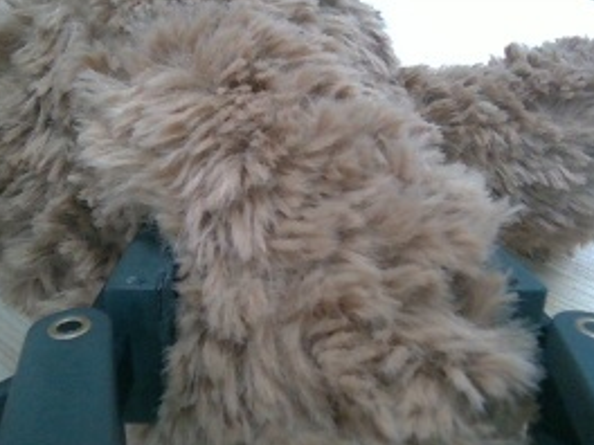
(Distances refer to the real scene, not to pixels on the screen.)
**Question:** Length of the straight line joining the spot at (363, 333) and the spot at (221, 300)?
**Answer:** 2.1 cm

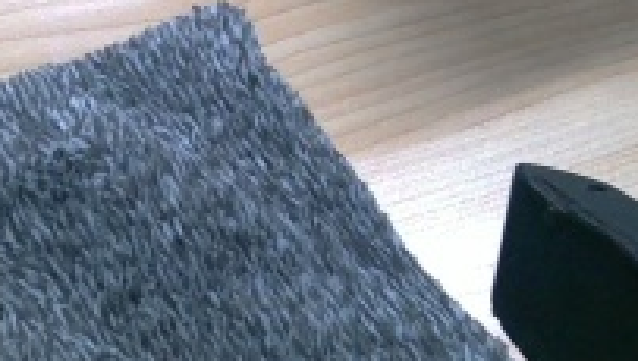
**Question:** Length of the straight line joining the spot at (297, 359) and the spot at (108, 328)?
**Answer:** 3.9 cm

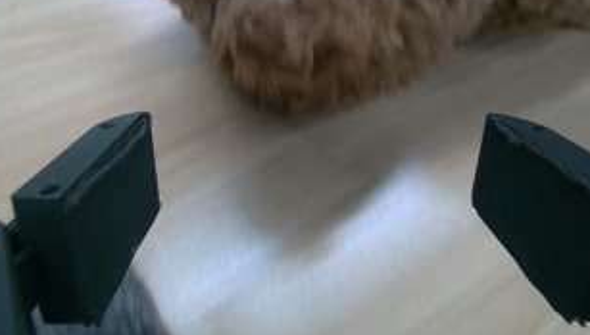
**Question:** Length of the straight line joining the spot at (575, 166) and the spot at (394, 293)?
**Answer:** 9.6 cm

